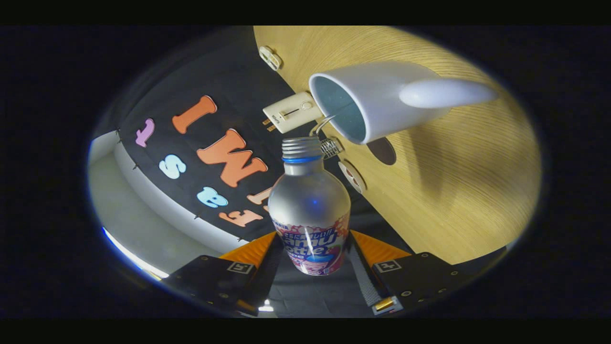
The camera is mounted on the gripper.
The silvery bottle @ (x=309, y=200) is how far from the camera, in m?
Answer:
approximately 0.104 m
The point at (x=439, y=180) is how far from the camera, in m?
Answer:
approximately 0.164 m
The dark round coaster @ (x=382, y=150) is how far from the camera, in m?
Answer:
approximately 0.292 m
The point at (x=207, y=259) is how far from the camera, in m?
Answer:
approximately 0.074 m
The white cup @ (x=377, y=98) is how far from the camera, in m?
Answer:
approximately 0.073 m
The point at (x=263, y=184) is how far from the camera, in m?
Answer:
approximately 1.021 m
